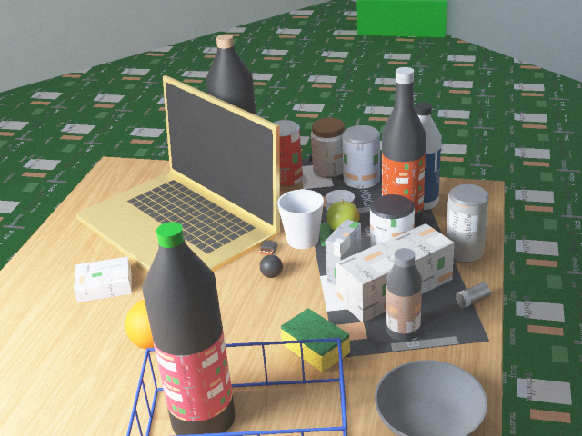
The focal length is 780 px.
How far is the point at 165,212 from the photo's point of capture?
4.944 ft

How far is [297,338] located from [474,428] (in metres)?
0.291

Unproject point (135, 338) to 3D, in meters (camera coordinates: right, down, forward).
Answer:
(-0.229, 0.178, 1.163)

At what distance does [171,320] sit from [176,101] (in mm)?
707

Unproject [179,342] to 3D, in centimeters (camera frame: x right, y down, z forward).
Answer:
(-13.4, 15.0, 94.3)

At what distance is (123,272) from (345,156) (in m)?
0.489

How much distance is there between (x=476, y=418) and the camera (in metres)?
1.012

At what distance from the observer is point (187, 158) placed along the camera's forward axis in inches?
62.01

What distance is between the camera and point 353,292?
1208 millimetres

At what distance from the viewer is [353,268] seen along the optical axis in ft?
3.966

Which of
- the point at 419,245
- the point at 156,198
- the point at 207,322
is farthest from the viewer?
the point at 156,198

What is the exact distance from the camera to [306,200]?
1.411 metres

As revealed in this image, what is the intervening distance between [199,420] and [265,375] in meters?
0.128

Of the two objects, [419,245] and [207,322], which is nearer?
[207,322]

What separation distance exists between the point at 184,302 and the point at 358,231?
456 millimetres

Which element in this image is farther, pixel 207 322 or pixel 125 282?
pixel 125 282

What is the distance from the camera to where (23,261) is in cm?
142.2

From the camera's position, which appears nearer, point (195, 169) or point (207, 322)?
point (207, 322)

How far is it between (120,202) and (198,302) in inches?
26.85

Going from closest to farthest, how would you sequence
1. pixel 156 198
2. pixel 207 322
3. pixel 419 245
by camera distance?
1. pixel 207 322
2. pixel 419 245
3. pixel 156 198

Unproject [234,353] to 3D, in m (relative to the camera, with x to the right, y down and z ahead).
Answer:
(-0.085, 0.204, 1.178)

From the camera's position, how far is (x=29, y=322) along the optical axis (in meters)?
1.273

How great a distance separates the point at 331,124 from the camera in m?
1.565
